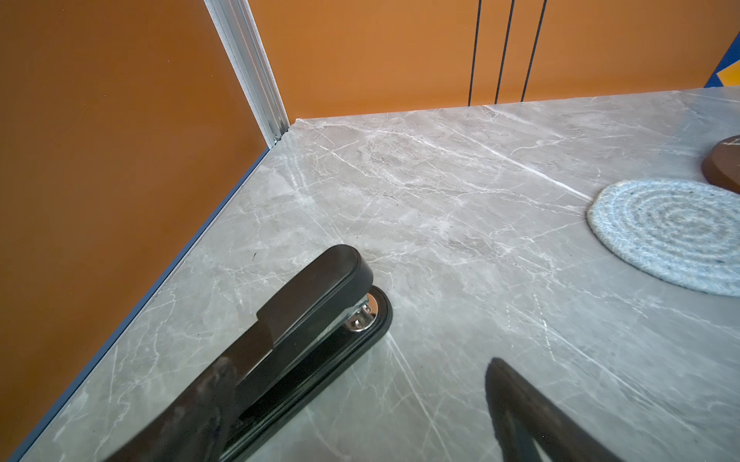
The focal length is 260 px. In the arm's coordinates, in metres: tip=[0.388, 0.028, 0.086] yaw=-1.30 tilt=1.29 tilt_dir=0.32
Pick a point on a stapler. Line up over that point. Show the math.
Stapler: at (312, 316)
Spot straight below the gripper: (378, 428)
Offset right in the picture ≈ -0.027 m
Offset up in the picture ≈ 0.034 m
Picture right, in the arm's axes = (cos(yaw), sin(yaw)) = (cos(-1.30), sin(-1.30)) = (0.267, -0.964)
Picture up, in the arm's axes = (-sin(yaw), cos(yaw)) = (0.964, 0.267)
Move = offset right × picture right + offset up × picture up = -0.027 × (0.267, -0.964) + 0.034 × (0.964, 0.267) = (0.026, 0.035) m
New position = tip + move = (0.388, 0.028) + (0.026, 0.035) = (0.414, 0.063) m
Length of the move = √(0.026² + 0.035²) = 0.044 m
Lined up before the move (within 0.02 m)? 0.044 ≥ 0.02, so no
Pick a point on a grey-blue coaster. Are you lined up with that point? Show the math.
Grey-blue coaster: at (665, 236)
Spot straight below the gripper: (378, 428)
Offset right in the picture ≈ 0.210 m
Offset up in the picture ≈ 0.093 m
Picture right, in the arm's axes = (cos(yaw), sin(yaw)) = (cos(-1.30), sin(-1.30)) = (0.267, -0.964)
Picture up, in the arm's axes = (-sin(yaw), cos(yaw)) = (0.964, 0.267)
Move = offset right × picture right + offset up × picture up = 0.210 × (0.267, -0.964) + 0.093 × (0.964, 0.267) = (0.146, -0.178) m
New position = tip + move = (0.388, 0.028) + (0.146, -0.178) = (0.534, -0.150) m
Length of the move = √(0.146² + (-0.178)²) = 0.230 m
Lined up (within 0.02 m)? 0.230 ≥ 0.02, so no
